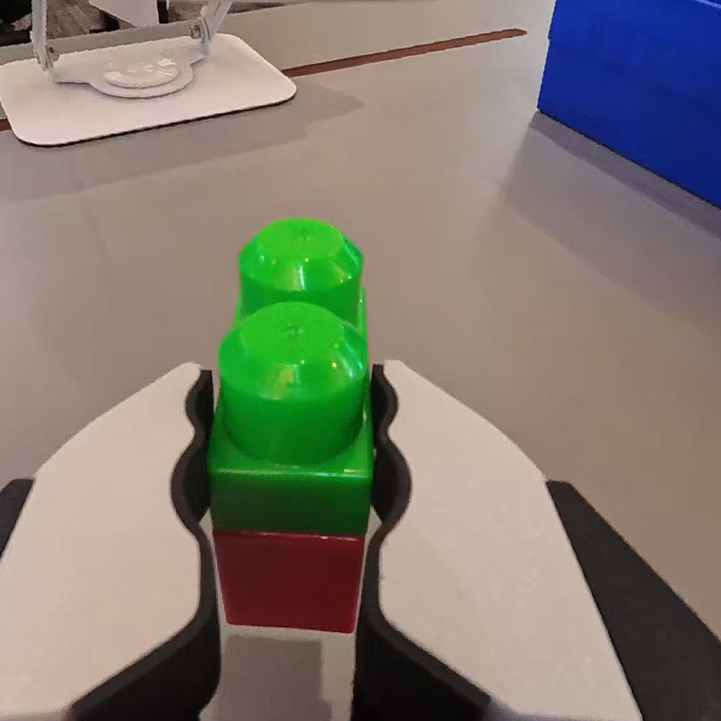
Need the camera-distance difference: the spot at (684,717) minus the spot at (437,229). About -33.3 centimetres
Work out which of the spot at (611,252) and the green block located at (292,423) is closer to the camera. The green block located at (292,423)
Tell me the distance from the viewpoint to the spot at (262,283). About 12.6 centimetres
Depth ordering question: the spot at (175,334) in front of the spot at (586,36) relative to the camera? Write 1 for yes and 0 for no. 1
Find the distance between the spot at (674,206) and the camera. About 43.9 centimetres
